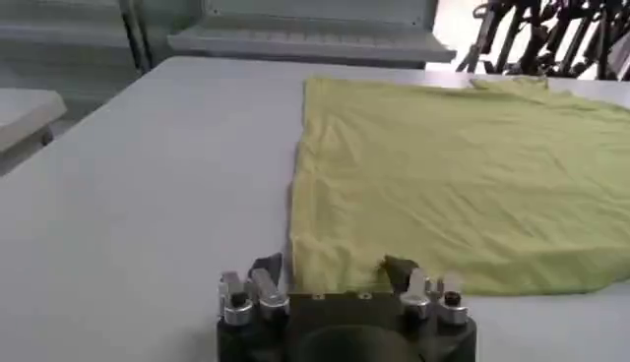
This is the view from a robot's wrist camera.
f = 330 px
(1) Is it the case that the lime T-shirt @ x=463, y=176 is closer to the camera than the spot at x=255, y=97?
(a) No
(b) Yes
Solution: (b) Yes
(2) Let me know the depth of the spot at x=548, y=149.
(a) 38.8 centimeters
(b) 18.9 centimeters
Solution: (a) 38.8 centimeters
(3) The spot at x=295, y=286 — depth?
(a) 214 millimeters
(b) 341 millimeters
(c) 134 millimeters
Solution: (a) 214 millimeters
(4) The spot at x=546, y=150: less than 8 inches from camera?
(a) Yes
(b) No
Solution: (b) No
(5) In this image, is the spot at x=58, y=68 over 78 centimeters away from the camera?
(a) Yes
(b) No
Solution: (a) Yes
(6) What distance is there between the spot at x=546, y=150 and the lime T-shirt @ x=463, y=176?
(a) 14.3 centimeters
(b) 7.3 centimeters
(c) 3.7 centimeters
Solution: (a) 14.3 centimeters
